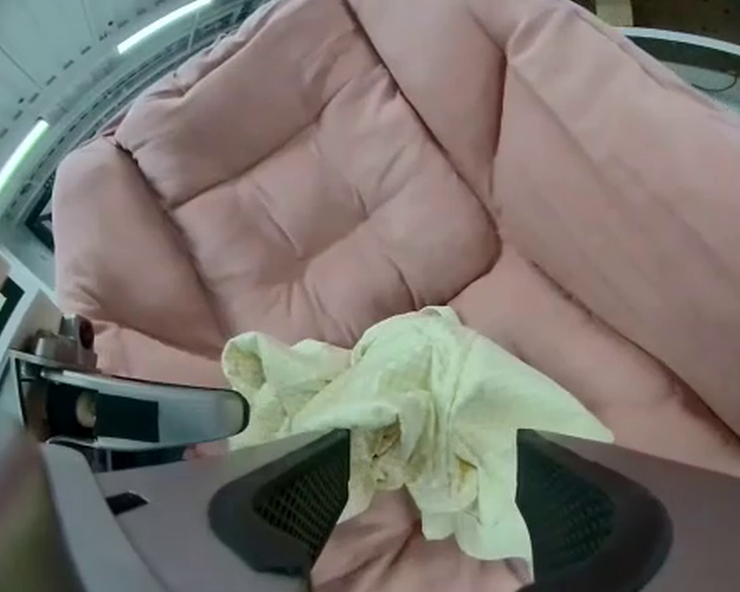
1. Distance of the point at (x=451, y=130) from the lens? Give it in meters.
0.243 m
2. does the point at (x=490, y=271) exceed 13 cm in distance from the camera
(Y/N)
Y
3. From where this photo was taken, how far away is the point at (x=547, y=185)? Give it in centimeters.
16.8 cm
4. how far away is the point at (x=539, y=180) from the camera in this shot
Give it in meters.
0.176 m
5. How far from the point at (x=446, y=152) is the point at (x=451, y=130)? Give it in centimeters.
2.7 cm
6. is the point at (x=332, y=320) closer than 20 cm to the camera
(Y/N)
N
